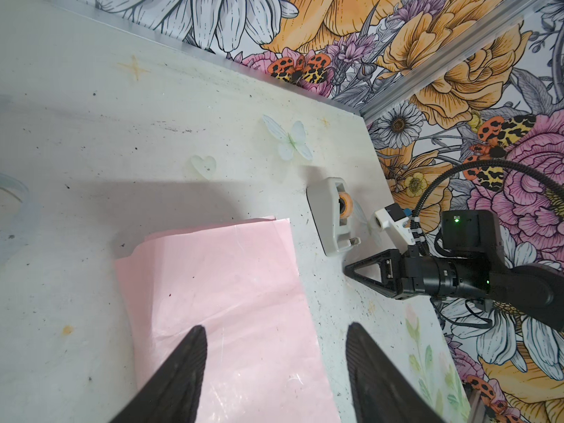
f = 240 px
the point at <302, 76> depth (centimetres) = 52.0
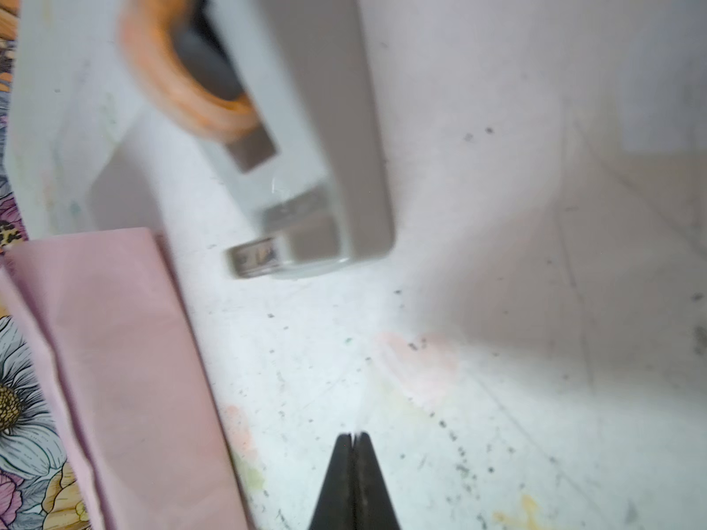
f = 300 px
the point at <468, 409> depth (centimetres) = 10.9
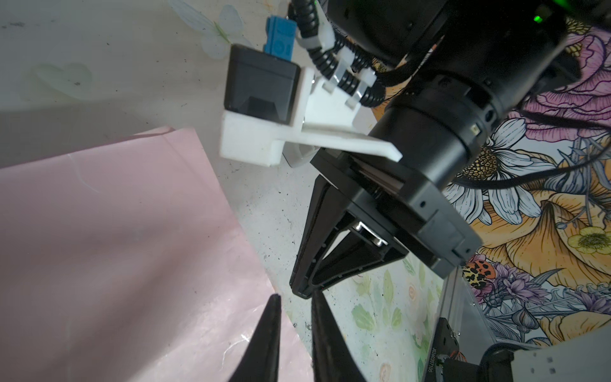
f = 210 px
the point at <162, 343> depth (centimetres) = 10.9
